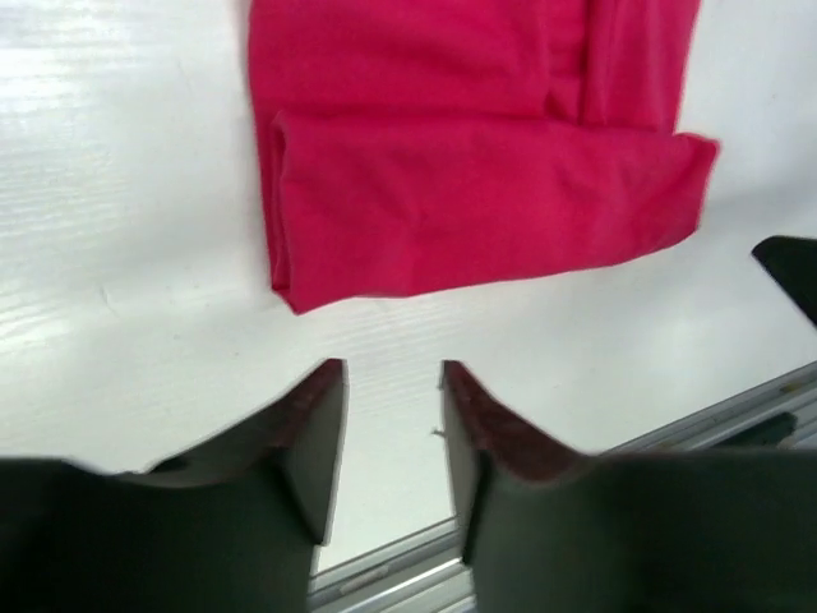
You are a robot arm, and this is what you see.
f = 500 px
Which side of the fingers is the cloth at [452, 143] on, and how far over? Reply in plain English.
I'd say 0.9 inches to the right.
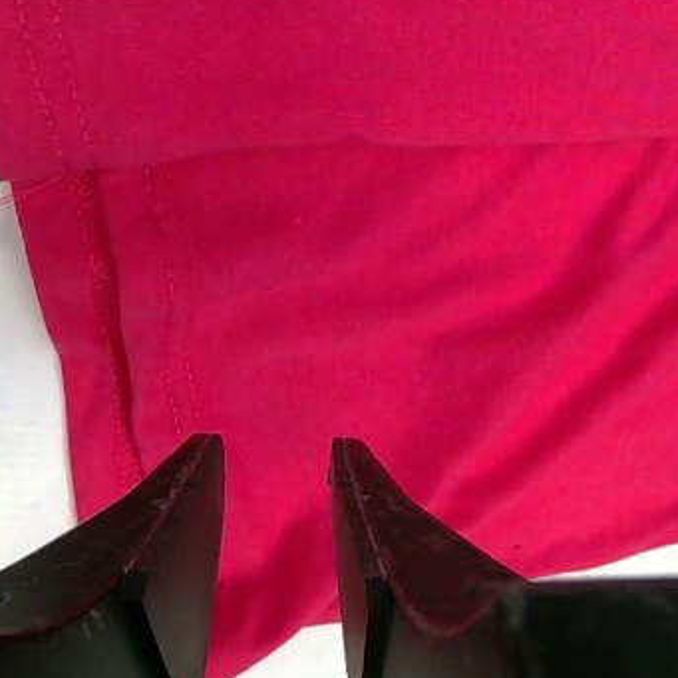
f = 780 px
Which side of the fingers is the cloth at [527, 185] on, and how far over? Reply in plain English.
I'd say 2.7 inches to the right.
